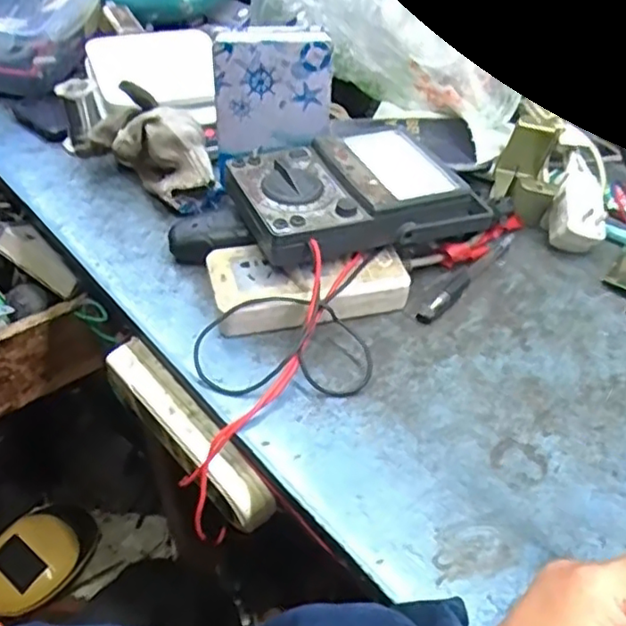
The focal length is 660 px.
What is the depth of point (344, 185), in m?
0.508
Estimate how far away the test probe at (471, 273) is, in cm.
54.8
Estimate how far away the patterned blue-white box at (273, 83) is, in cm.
56.1
